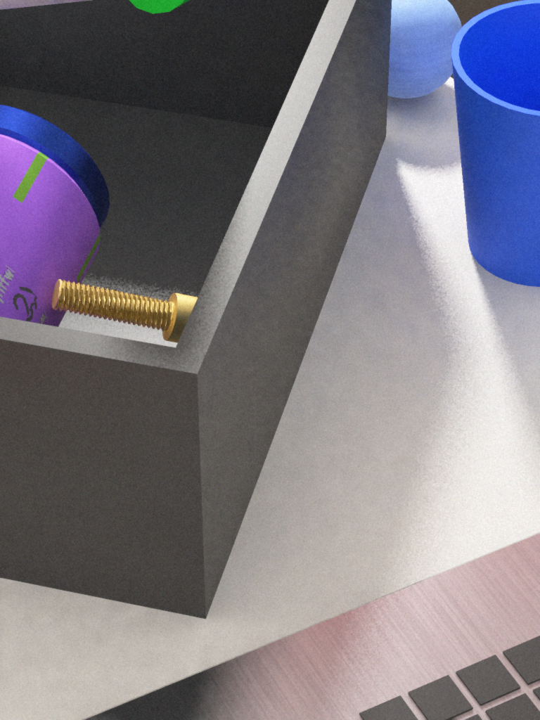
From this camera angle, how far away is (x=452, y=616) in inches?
29.32

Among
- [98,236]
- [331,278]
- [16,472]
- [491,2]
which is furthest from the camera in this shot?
[491,2]

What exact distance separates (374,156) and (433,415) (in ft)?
0.53

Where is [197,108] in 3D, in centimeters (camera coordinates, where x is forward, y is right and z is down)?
(97.8, -3.3, -11.6)

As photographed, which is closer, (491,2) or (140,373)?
(140,373)

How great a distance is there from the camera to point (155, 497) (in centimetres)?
72.4

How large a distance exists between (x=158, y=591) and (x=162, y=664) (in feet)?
0.09

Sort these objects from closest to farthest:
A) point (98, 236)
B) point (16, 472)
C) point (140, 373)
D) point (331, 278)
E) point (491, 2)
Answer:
1. point (140, 373)
2. point (16, 472)
3. point (98, 236)
4. point (331, 278)
5. point (491, 2)

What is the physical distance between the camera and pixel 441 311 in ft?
2.90

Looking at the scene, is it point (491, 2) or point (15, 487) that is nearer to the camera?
point (15, 487)

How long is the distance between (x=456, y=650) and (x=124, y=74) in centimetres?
36.1

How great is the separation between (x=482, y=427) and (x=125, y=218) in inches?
7.68

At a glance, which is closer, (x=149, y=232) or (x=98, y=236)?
(x=98, y=236)

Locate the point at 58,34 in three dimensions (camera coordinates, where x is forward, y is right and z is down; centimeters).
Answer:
(97.0, -9.7, -14.9)

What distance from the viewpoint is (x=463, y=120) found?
0.86 metres

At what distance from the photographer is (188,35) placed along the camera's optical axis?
3.124 feet

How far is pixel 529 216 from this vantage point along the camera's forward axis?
0.86 metres

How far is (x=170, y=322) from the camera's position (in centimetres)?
80.2

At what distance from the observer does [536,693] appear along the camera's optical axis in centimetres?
71.8

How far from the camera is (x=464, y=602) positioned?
75.0 centimetres

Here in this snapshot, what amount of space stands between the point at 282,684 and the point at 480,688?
68mm

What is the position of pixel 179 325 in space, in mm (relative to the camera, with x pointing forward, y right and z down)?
(799, -34, -13)

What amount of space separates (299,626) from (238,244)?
5.52 inches
